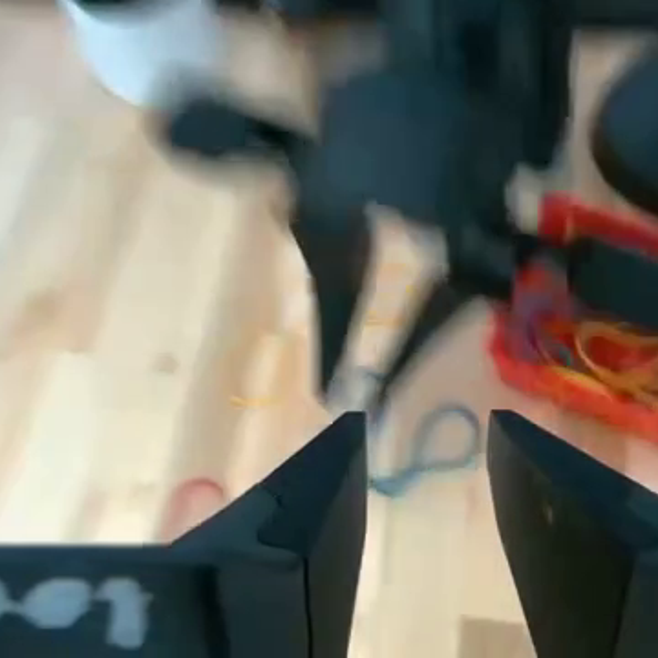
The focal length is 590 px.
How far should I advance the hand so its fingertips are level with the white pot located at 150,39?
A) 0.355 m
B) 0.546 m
A
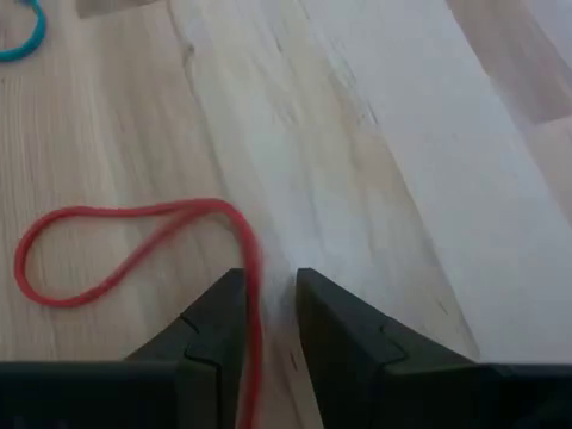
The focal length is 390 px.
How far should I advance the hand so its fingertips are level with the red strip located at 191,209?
0.012 m.
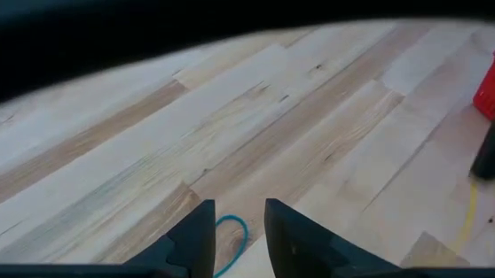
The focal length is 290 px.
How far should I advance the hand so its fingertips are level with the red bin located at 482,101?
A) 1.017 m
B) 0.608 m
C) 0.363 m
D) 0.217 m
D
